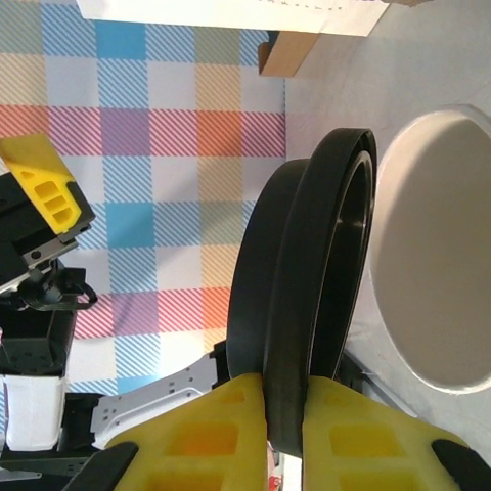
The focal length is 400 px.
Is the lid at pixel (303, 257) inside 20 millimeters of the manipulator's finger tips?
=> No.
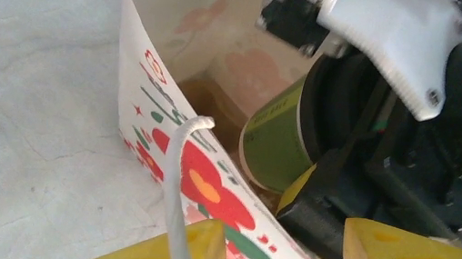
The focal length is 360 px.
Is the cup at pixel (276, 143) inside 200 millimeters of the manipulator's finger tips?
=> Yes.
